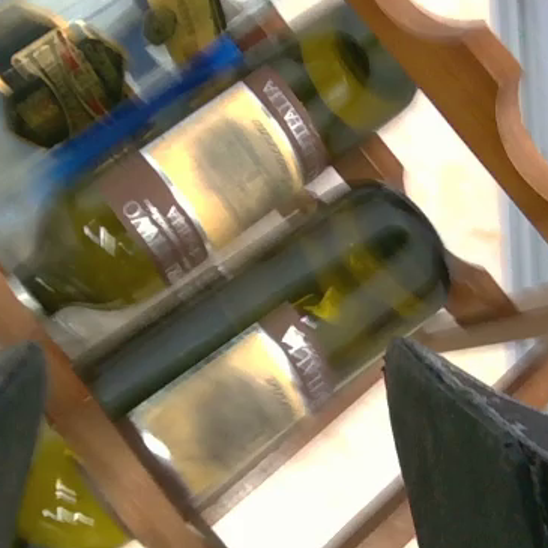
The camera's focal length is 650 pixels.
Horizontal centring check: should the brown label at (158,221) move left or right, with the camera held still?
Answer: right
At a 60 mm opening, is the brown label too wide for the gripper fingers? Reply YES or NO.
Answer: NO.
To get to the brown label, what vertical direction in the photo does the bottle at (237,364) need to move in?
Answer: up
